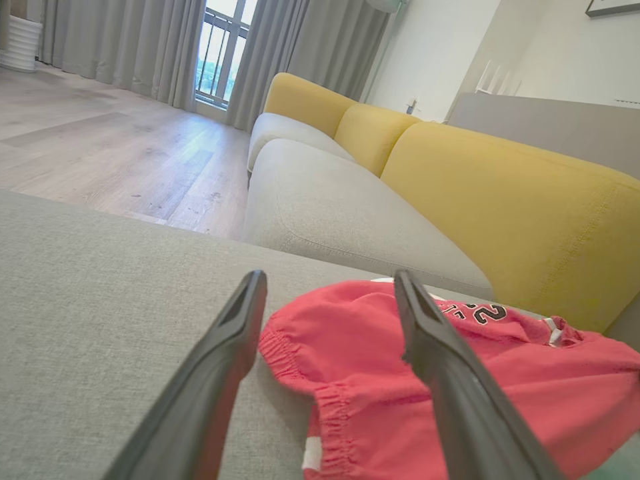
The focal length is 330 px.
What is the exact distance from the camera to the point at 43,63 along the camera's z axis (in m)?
2.922

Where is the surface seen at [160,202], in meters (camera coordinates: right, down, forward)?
(-0.626, -0.147, 1.293)

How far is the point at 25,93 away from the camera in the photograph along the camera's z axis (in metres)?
1.930

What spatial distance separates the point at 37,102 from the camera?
1.874 metres

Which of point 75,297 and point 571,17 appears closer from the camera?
point 75,297

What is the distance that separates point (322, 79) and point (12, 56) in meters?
2.517

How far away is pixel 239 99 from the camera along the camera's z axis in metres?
3.402

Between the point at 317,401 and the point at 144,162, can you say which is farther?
the point at 144,162

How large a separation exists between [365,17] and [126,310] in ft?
12.567

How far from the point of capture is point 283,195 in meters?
0.778

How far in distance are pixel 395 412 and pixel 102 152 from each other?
1.790 meters

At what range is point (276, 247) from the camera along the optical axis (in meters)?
0.617

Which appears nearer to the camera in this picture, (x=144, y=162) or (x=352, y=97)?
(x=144, y=162)

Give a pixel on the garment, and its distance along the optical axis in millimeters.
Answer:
(354, 361), 223 millimeters

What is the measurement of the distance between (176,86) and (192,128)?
2.852ft

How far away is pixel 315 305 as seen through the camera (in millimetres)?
238

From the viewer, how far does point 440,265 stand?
2.316 ft

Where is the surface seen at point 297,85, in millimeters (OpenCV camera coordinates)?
(-177, -1233, 2640)
